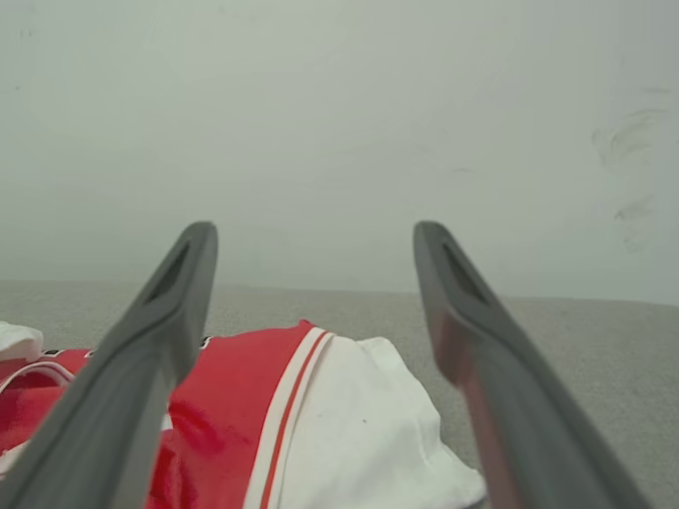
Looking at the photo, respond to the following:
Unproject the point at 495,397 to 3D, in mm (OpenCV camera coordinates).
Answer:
(23, 20, 75)

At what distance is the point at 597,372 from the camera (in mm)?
373

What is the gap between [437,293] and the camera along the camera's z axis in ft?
0.301

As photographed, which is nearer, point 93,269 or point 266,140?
point 266,140

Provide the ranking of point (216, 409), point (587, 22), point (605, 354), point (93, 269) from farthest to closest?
point (93, 269) > point (587, 22) > point (605, 354) > point (216, 409)

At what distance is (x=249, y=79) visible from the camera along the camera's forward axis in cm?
58.5

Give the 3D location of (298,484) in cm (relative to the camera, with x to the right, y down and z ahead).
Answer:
(-2.1, 11.6, 26.1)

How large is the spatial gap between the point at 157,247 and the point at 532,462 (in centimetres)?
68.3

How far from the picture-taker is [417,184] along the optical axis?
633 mm

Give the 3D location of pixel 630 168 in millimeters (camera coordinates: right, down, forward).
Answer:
(357, -107, 612)

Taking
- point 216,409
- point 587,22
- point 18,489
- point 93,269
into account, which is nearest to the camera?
point 18,489

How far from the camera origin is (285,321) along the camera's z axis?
17.03 inches

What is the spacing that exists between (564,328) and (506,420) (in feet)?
1.298

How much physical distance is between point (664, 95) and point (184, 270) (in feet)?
2.164

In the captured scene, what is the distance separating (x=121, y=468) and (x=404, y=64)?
576mm

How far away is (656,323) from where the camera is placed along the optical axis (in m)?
0.449

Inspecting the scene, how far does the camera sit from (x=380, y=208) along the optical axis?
25.55 inches

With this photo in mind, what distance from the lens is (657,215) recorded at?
63.7 centimetres

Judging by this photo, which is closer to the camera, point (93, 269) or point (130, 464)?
point (130, 464)

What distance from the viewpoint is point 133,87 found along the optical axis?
596 millimetres

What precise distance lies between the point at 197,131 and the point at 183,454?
45.7 cm

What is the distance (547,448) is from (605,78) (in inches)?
24.36

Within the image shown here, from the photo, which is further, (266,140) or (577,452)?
(266,140)
